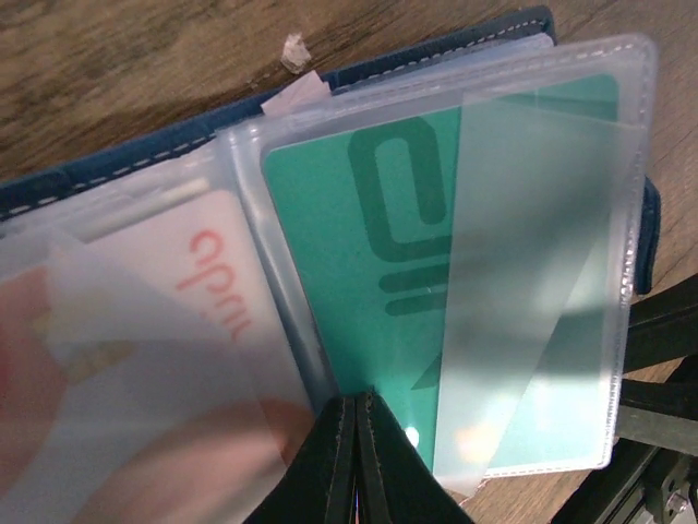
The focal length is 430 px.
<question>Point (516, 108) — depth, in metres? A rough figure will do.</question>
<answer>0.07 m.</answer>
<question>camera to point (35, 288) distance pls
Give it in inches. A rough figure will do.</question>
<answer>2 in.</answer>
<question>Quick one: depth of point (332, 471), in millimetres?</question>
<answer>62 mm.</answer>
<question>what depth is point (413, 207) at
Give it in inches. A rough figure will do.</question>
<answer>3 in.</answer>
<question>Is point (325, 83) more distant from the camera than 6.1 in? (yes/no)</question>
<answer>No.</answer>
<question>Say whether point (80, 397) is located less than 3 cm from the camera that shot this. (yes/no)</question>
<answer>No.</answer>
